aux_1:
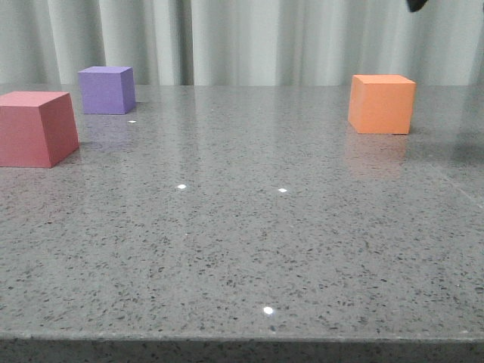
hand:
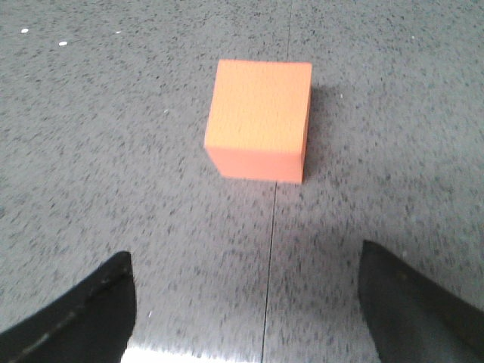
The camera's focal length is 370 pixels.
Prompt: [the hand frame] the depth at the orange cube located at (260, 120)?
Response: 227mm

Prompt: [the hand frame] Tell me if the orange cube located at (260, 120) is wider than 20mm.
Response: yes

